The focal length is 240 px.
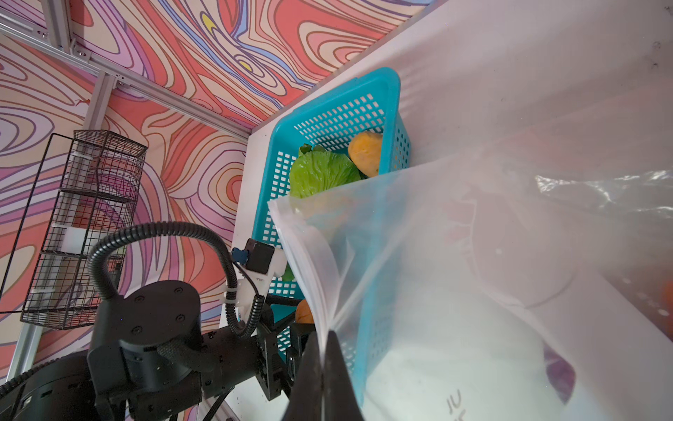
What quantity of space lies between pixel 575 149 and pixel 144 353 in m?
0.389

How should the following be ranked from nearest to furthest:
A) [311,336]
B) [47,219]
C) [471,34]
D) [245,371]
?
[311,336]
[245,371]
[471,34]
[47,219]

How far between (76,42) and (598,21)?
0.920 m

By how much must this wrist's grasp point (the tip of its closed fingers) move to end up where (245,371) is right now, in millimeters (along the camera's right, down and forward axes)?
(-79, 106, 150)

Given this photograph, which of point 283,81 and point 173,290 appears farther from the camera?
point 283,81

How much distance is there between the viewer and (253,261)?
26.0 centimetres

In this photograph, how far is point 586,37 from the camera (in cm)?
22.6

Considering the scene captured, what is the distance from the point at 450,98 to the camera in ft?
1.028

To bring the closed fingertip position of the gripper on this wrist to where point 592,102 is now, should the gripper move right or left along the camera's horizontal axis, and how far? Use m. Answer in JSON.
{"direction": "right", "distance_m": 0.246}

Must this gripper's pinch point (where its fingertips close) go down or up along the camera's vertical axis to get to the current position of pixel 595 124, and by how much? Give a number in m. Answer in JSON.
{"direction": "up", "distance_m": 0.121}

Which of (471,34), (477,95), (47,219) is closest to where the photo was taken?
(477,95)

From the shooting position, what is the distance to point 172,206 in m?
0.687

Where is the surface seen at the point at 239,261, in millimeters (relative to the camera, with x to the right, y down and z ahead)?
(-92, 53, 260)

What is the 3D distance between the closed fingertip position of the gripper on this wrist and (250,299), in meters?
0.184

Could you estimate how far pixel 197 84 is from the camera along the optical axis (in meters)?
0.651

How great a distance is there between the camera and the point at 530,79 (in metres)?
0.252

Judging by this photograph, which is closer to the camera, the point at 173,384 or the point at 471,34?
the point at 173,384

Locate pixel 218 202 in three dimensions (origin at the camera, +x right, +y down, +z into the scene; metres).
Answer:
(-0.344, -0.021, 0.775)

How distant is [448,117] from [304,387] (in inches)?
13.30

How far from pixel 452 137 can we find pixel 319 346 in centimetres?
30.3

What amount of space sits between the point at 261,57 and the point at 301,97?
0.435ft

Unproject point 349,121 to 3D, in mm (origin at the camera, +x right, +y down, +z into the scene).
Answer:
(40, -123, 349)

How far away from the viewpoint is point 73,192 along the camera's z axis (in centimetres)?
52.2

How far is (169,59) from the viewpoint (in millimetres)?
579

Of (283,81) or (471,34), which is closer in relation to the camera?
(471,34)

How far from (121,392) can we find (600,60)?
1.586ft

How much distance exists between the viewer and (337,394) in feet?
0.207
